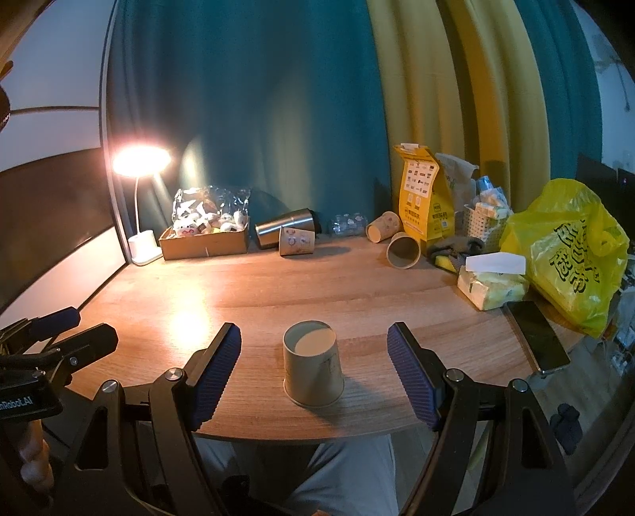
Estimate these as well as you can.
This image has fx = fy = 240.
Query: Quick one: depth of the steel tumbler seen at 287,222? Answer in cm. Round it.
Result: ~63 cm.
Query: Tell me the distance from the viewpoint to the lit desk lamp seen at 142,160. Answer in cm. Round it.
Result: ~51 cm.
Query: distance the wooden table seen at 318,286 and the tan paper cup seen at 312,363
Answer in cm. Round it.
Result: ~26 cm.
